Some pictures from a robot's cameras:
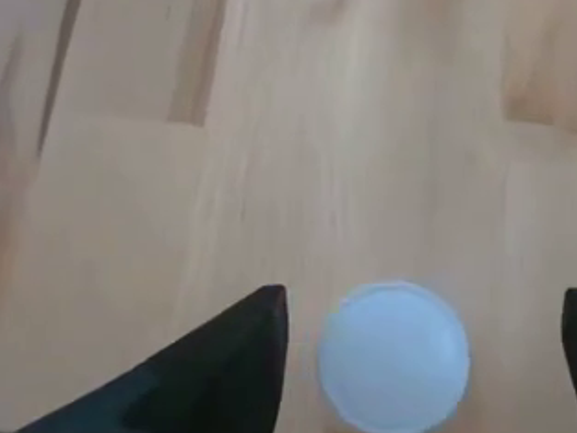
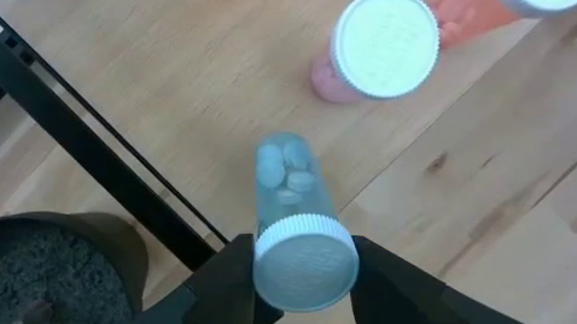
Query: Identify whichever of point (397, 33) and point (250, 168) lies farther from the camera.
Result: point (250, 168)
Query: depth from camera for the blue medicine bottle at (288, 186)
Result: approximately 11.4 centimeters
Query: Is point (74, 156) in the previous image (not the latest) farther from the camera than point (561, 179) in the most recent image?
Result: no
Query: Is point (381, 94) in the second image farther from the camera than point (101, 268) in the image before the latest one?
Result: no
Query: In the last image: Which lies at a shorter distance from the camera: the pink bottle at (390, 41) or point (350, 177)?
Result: the pink bottle at (390, 41)
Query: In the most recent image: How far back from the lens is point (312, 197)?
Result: approximately 11.0 centimeters
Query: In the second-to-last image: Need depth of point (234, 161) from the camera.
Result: approximately 17.3 centimeters
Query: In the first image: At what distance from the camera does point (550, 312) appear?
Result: approximately 15.8 centimeters
